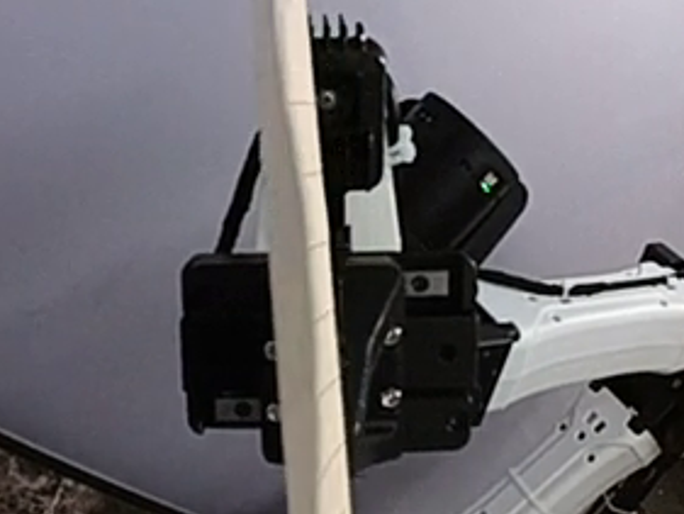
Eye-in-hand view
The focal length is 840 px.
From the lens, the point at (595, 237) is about 0.726 m away.
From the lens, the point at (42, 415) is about 0.773 m away.
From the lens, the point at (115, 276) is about 0.720 m away.
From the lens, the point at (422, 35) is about 0.653 m away.
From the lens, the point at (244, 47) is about 0.650 m away.
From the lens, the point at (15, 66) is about 0.648 m away.
